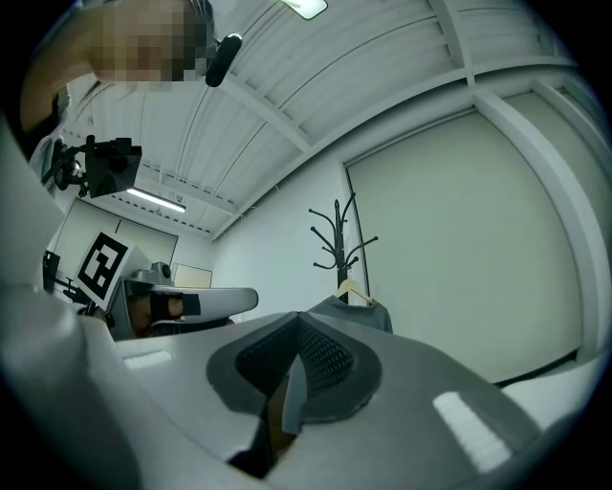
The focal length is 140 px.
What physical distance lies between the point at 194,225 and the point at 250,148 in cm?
291.4

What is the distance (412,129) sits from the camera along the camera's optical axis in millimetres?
1007

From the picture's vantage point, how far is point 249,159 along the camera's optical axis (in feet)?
5.70

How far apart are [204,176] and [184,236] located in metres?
2.23

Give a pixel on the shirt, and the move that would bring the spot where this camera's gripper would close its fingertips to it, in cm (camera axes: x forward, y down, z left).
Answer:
[360, 311], offset (45.2, 23.9, -23.8)

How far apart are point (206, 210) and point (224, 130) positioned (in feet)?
6.41

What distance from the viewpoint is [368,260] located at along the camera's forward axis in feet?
3.48

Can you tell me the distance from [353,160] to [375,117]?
542mm

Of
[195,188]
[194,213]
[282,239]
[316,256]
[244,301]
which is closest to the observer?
[244,301]

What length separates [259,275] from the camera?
5.768 ft

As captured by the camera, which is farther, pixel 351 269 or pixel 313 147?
pixel 313 147

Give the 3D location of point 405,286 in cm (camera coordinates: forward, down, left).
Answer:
(82.4, 29.0, -66.3)

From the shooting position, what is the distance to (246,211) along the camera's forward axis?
267.6 centimetres

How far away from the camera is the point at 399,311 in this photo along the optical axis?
80.1 cm

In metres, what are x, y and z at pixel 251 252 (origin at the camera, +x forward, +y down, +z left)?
(2.067, 0.139, 0.796)

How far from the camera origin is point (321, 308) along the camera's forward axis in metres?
0.53

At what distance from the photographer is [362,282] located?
975 millimetres

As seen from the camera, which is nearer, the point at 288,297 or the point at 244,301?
the point at 244,301
